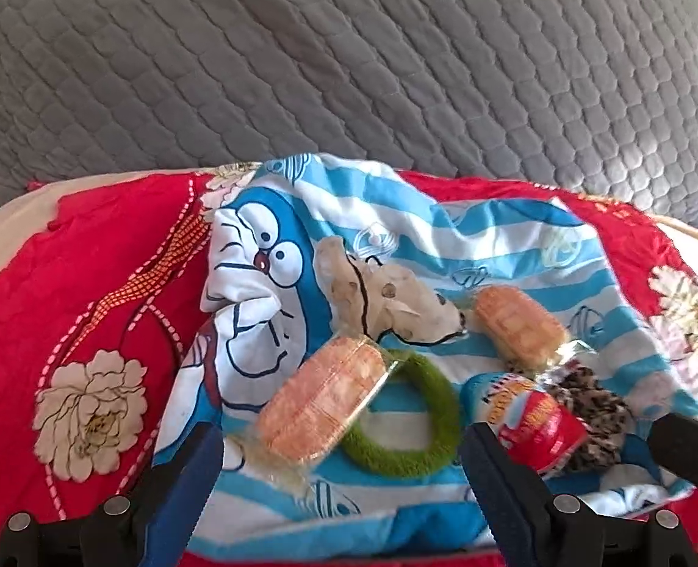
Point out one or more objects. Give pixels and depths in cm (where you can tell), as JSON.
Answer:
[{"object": "green ring", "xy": [413, 421]}, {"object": "blue-striped cartoon cloth", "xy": [473, 249], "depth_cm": 27.0}, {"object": "red floral quilt", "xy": [46, 298], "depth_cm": 23.6}]

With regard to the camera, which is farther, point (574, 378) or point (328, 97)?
point (328, 97)

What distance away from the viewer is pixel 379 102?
0.457 meters

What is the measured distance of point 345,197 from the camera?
0.259m

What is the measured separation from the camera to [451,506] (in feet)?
0.470

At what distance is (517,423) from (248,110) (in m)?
0.467

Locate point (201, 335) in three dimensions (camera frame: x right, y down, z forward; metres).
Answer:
(-0.076, 0.025, 0.183)

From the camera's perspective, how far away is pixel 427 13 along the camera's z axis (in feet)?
1.294

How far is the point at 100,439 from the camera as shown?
0.175 m

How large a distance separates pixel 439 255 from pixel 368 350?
11.7cm

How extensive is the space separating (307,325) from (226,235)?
8.5 centimetres

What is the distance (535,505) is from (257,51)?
51.3cm

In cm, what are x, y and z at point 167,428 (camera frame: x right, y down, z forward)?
(-8.6, 6.6, 15.4)

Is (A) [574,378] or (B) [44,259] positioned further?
(B) [44,259]

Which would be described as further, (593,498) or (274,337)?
(274,337)

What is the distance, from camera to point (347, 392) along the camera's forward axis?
179 mm

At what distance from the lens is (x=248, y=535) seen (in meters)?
0.120

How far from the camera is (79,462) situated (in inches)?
6.35
